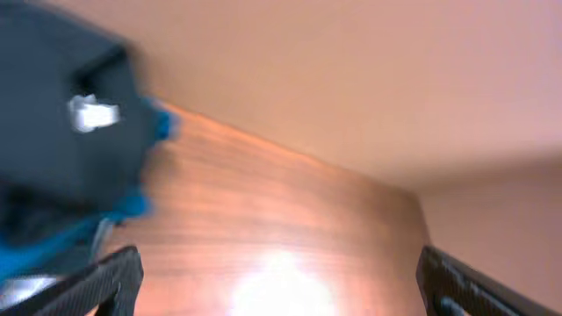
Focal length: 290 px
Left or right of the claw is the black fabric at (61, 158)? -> left
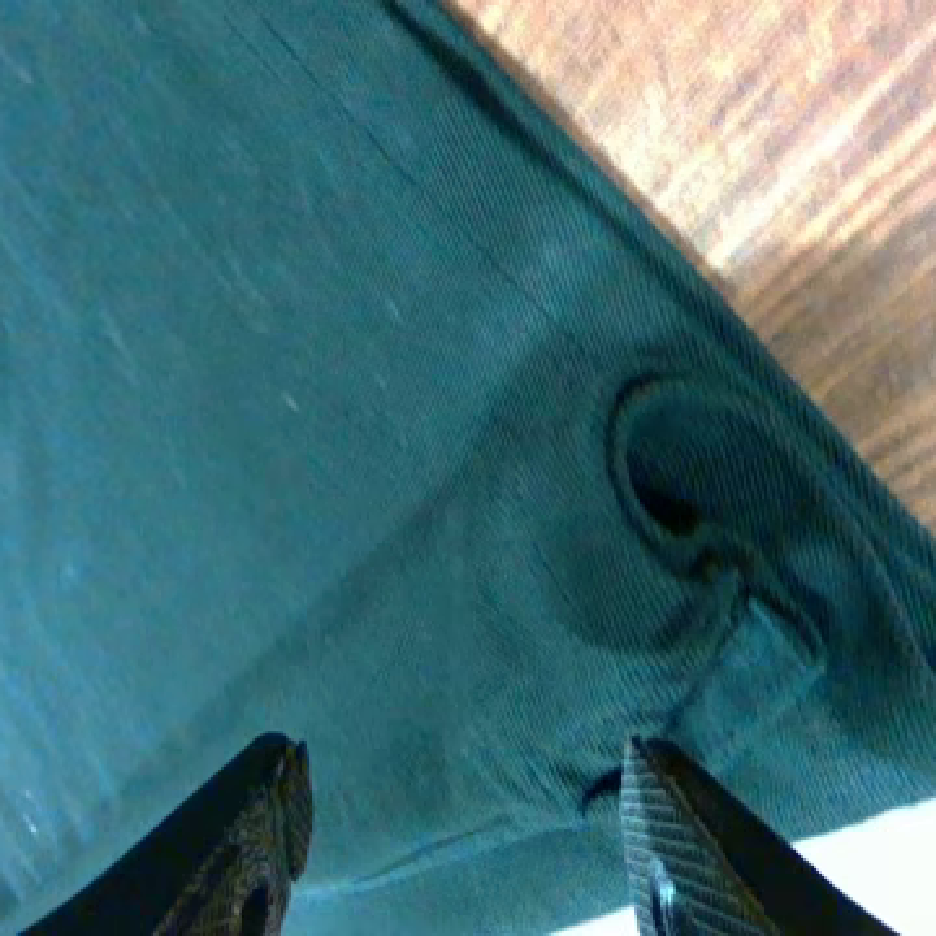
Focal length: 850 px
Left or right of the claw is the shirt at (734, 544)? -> right
